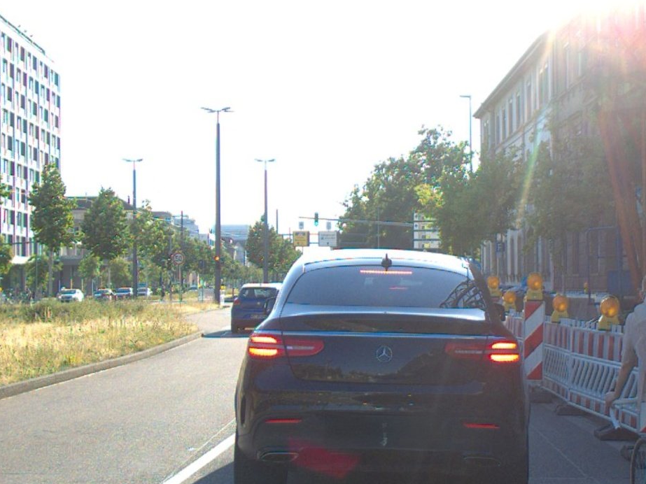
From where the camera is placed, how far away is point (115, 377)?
703 inches

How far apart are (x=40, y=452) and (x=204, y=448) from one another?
1.44 m

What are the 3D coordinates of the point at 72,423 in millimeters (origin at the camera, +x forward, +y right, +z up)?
(12072, -2621, -1819)

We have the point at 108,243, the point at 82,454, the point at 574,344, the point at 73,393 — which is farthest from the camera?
the point at 108,243

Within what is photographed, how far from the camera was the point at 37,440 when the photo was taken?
35.4 feet

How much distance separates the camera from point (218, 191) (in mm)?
74292

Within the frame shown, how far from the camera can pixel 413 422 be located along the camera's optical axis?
6888mm

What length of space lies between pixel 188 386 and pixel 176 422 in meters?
4.11

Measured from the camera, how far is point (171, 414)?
12.9m

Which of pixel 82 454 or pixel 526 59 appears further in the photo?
pixel 526 59

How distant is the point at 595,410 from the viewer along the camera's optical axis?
40.6 ft

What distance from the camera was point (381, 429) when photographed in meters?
6.86

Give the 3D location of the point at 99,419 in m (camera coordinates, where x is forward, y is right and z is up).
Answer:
(12.41, -2.41, -1.83)

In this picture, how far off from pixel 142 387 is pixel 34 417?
12.0 ft

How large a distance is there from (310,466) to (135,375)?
10893 mm

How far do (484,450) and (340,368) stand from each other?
102 cm

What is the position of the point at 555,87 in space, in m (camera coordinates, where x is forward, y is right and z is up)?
(50.34, 10.44, 6.61)

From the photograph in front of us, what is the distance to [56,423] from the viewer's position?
1210cm

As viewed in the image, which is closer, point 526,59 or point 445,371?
point 445,371

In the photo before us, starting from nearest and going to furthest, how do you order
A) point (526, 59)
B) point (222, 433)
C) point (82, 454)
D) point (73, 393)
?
point (82, 454) < point (222, 433) < point (73, 393) < point (526, 59)

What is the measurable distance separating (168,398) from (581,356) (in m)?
5.33

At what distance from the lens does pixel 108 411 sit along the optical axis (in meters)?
13.2
